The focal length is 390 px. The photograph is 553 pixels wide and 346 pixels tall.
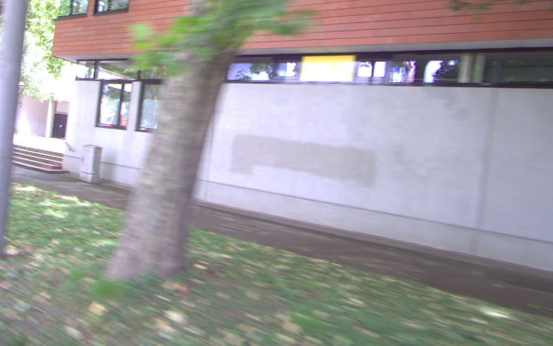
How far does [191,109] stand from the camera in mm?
3233

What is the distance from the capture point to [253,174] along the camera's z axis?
10.2 metres

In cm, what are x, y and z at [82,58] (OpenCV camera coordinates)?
(-678, -385, 1309)

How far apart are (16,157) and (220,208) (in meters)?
6.59

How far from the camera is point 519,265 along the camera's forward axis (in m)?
7.63

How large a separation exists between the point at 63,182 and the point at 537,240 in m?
11.7

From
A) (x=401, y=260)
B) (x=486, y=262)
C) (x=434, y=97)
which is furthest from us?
(x=434, y=97)

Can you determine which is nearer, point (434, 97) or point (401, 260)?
point (401, 260)

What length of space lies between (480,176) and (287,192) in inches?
162

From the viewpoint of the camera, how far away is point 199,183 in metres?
3.35

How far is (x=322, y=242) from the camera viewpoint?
7649 mm

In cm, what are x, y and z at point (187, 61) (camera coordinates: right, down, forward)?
(-74, -89, 318)

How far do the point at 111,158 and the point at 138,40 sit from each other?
11.2m

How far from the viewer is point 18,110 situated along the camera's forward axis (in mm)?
3634

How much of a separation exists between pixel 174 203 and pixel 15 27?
2.32m

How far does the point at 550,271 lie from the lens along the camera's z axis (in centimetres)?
744

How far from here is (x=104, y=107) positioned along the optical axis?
1294 centimetres

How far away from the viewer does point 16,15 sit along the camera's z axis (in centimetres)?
354

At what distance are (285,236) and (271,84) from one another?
4.07m

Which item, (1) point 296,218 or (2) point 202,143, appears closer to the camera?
(2) point 202,143

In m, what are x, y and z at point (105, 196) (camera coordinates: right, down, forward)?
(-4.37, 0.59, 9.67)

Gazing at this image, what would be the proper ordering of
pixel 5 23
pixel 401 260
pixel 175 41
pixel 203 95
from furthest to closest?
1. pixel 401 260
2. pixel 5 23
3. pixel 203 95
4. pixel 175 41

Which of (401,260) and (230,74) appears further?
(401,260)
